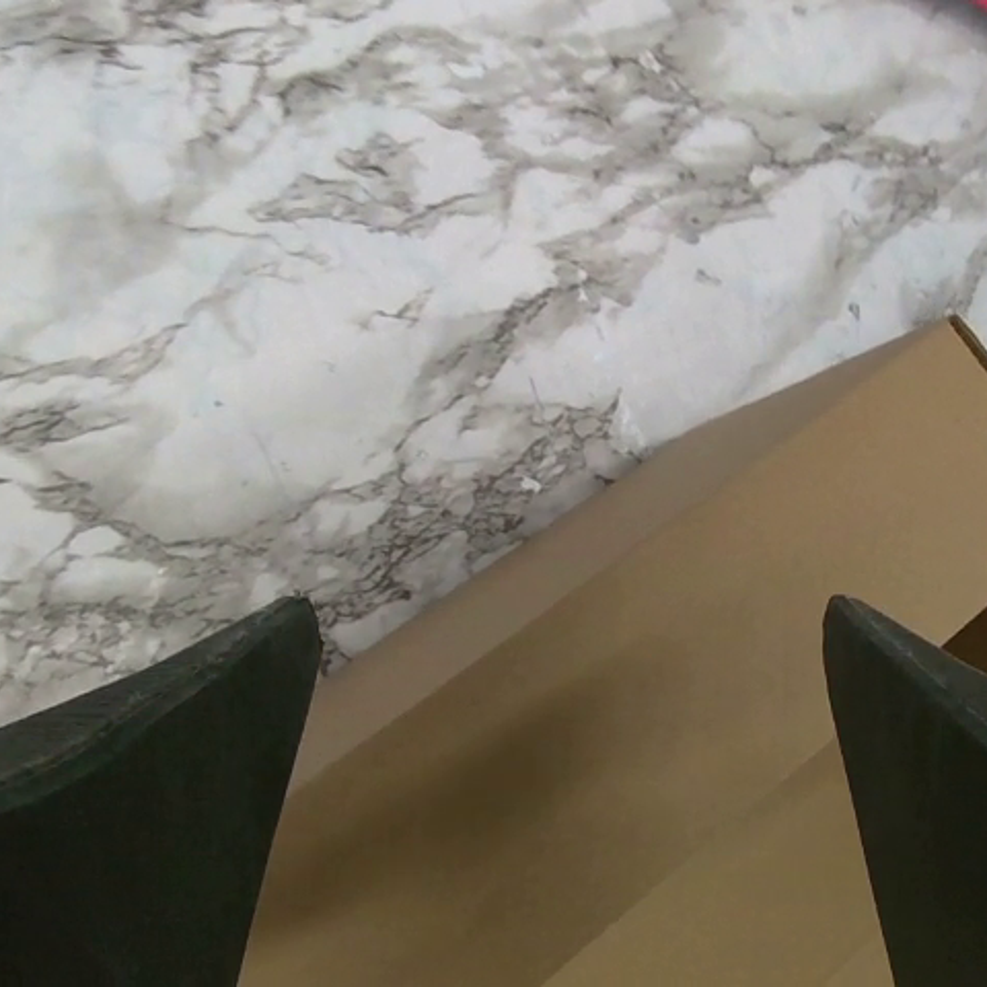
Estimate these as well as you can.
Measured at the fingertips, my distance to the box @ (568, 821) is 2.3 inches.
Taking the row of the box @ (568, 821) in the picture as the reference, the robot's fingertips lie above it.
